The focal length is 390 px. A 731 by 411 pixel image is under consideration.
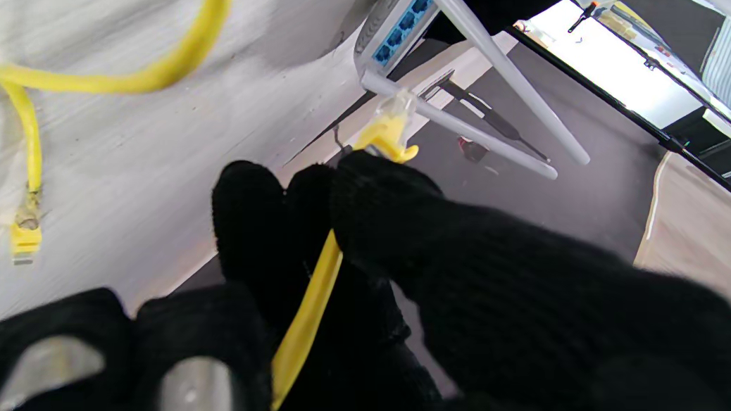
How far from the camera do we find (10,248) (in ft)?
0.600

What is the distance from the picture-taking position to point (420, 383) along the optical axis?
0.101 m

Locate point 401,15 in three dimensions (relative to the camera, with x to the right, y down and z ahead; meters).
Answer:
(0.026, -0.144, 0.301)

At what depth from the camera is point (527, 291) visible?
0.173 ft

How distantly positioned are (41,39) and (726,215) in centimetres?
118.9

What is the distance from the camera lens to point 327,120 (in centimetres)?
57.1

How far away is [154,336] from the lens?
5.9 centimetres

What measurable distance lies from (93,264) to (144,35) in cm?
19.1

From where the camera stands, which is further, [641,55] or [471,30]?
[641,55]

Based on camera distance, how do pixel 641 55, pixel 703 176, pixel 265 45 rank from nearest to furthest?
pixel 265 45
pixel 703 176
pixel 641 55

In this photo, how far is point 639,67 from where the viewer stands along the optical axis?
56.86 inches

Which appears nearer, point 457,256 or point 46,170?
point 457,256

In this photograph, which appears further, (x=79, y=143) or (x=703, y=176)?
(x=703, y=176)

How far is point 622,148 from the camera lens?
2.953 feet

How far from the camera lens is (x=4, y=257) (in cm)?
18.4

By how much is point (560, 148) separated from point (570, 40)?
35.07 inches

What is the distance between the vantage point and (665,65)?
4.568 feet

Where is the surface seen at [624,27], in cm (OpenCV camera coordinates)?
(86.4, -59.7, 139.4)

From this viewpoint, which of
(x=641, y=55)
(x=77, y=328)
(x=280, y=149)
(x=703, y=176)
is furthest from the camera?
(x=641, y=55)

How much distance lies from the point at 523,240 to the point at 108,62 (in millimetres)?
185

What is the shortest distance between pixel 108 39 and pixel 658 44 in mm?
1751

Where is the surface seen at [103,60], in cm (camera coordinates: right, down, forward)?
(-11.4, -6.3, 15.8)

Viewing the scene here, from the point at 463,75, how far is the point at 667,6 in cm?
130.9
